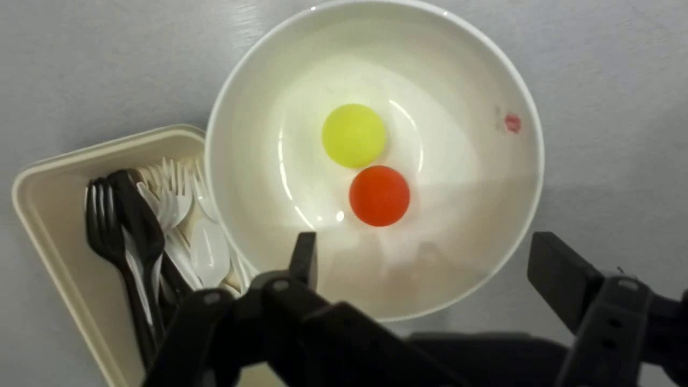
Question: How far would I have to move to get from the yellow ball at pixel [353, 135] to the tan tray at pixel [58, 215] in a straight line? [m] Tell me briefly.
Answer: Close to 0.222 m.

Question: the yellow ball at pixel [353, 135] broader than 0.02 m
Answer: Yep.

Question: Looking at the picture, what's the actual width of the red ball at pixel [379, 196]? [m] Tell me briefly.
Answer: Roughly 0.042 m.

